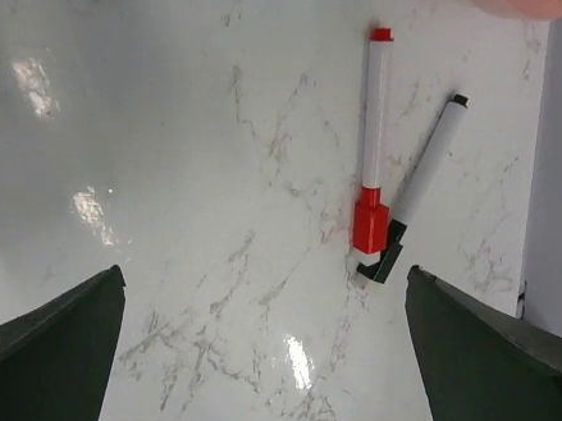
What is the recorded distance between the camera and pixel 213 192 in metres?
0.20

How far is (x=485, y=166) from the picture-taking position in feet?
0.98

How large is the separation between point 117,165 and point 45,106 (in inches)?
1.19

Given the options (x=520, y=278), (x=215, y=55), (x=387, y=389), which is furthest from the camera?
(x=520, y=278)

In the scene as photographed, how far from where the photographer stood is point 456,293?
4.80 inches

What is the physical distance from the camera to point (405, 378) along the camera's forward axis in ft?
1.10

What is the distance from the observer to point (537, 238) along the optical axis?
433 millimetres

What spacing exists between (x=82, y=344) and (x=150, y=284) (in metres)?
0.08

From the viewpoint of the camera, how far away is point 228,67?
18.2 centimetres

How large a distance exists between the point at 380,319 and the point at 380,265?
0.05 meters

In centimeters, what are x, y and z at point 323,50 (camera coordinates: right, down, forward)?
(1.7, -6.5, 20.3)

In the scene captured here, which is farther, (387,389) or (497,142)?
(387,389)

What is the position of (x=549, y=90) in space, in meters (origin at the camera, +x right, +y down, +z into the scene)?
(0.195, -0.087, 0.365)

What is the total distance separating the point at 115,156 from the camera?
0.560 feet

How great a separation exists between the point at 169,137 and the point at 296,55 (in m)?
0.06

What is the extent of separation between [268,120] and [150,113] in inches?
1.93

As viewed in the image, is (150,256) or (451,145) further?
(451,145)

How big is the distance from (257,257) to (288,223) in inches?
0.82

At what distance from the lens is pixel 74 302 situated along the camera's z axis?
113mm

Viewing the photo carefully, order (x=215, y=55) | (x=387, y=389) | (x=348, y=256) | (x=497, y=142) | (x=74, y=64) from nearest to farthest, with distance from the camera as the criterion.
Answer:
(x=74, y=64) → (x=215, y=55) → (x=348, y=256) → (x=497, y=142) → (x=387, y=389)

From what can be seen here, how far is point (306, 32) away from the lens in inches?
7.70

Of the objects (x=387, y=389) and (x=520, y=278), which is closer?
(x=387, y=389)

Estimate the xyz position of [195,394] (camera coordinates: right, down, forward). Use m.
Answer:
(-0.040, 0.087, 0.233)
